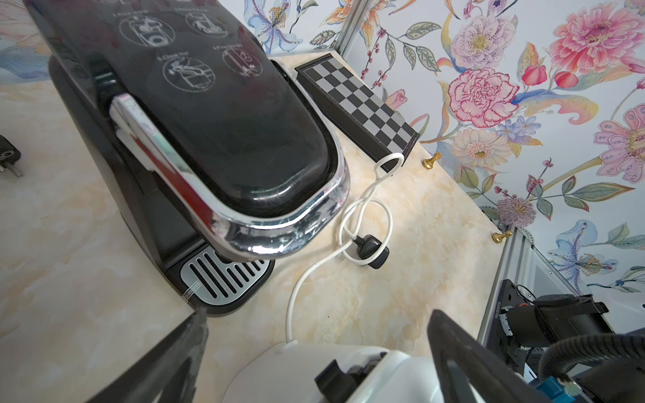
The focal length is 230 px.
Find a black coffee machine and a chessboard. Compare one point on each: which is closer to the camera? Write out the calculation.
Black coffee machine: at (213, 146), depth ≈ 10.0 cm
Chessboard: at (375, 126), depth ≈ 52.7 cm
Depths: 10.0 < 52.7
Answer: black coffee machine
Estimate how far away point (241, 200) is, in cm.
9.8
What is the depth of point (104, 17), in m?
0.105
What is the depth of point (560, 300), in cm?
36.5
